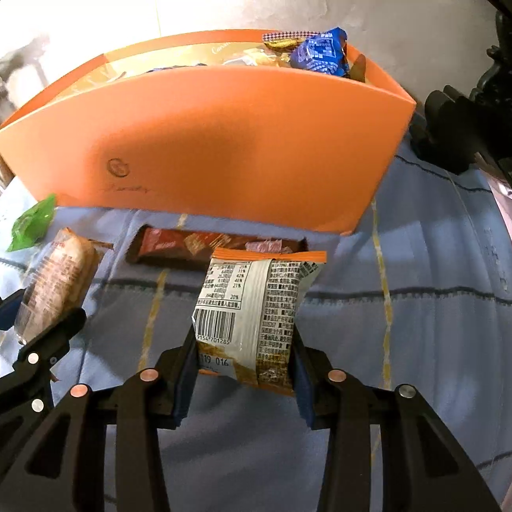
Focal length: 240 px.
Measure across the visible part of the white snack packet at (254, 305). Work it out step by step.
Physical size ~ 5.9 cm
Edge pixels: (235, 379), (267, 255)
Apparent size = sqrt((267 - 235)**2 + (379 - 255)**2) = 128 px
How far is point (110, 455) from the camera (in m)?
0.10
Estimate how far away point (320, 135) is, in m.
0.10
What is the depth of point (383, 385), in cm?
12.3
